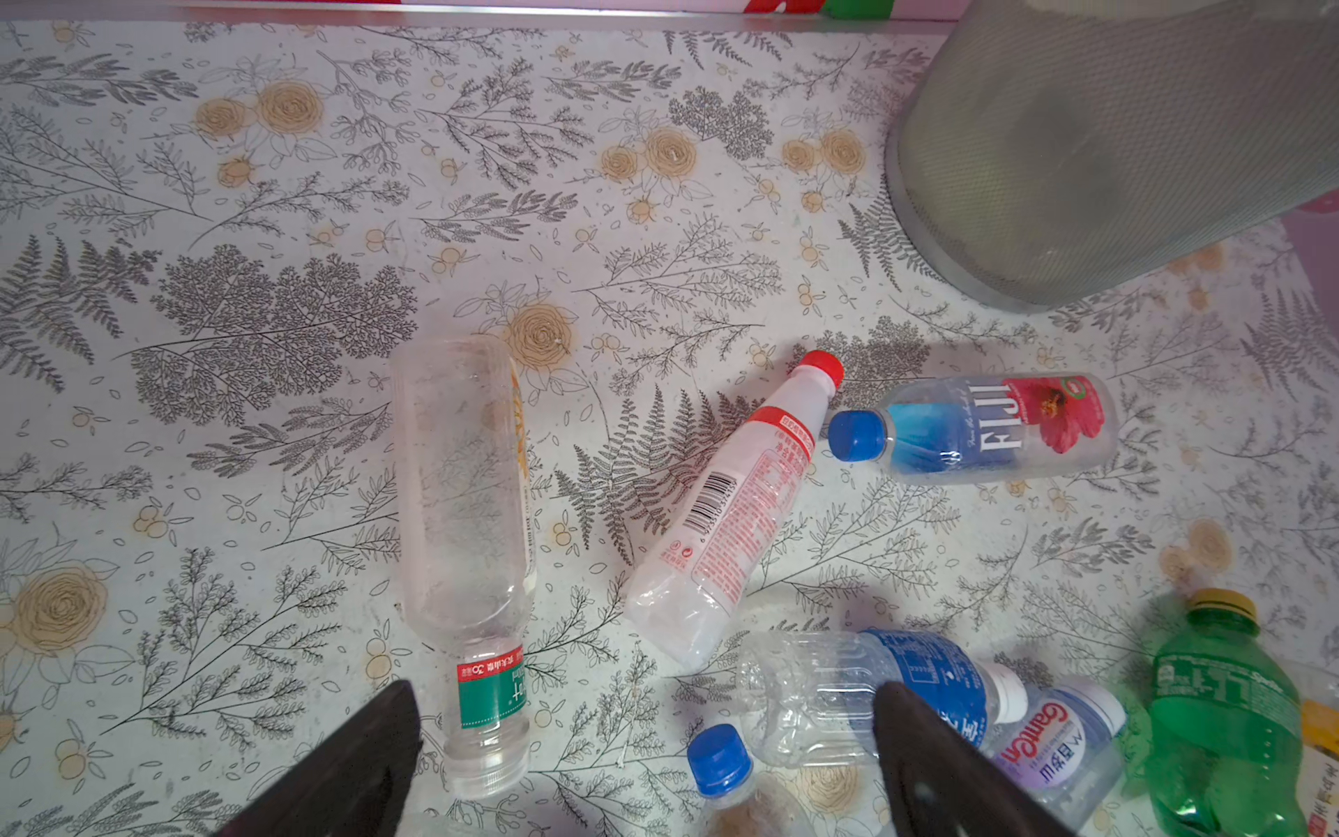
> Counting pixel columns from the left edge, does the red-capped white bottle seen at (690, 577) sit in a higher-numbered column than the Fiji bottle seen at (973, 428)?
no
> Working left-to-right across the frame, which of the Fiji bottle seen at (973, 428) and the red-capped white bottle seen at (690, 577) gets handled last, the red-capped white bottle seen at (690, 577) or the Fiji bottle seen at (973, 428)?
the Fiji bottle
